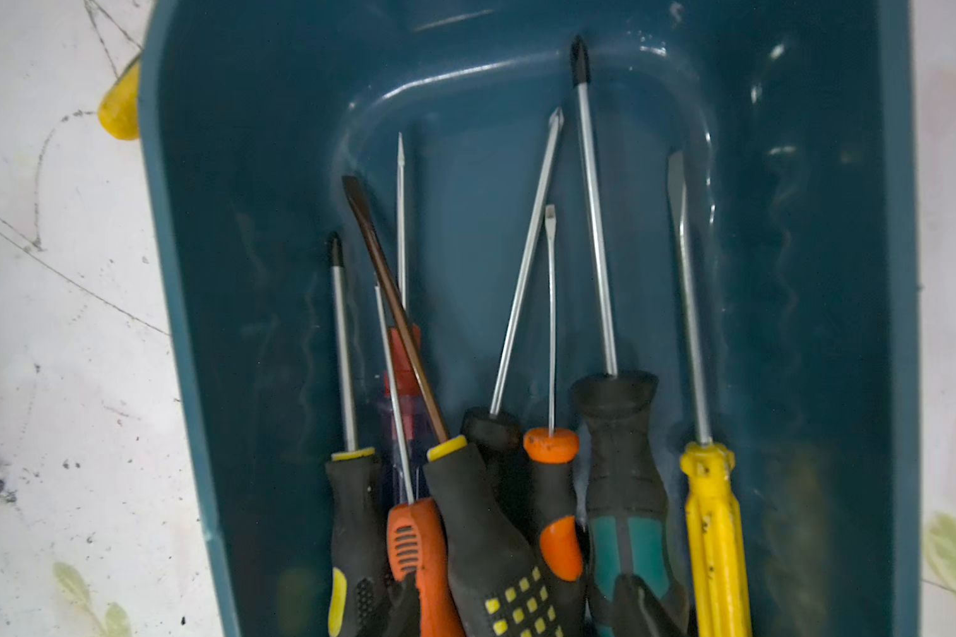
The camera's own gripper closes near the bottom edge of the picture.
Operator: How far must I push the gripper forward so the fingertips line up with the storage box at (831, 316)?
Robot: 0.036 m.
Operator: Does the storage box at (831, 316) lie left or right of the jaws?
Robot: Right.
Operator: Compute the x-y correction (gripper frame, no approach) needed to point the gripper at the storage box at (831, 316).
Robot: Right: 0.077 m and up: 0.051 m.
